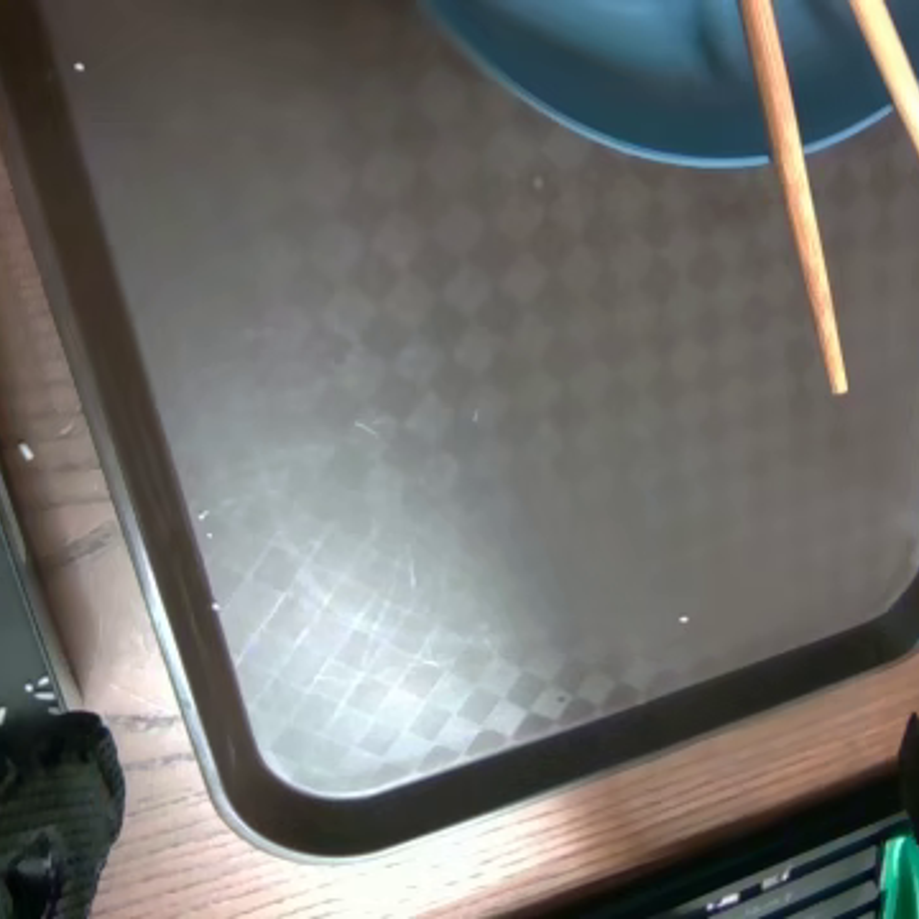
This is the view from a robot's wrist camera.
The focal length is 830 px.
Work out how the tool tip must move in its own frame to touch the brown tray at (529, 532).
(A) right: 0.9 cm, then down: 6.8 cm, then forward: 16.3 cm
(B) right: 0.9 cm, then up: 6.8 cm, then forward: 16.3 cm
A
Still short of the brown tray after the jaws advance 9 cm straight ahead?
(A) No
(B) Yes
B
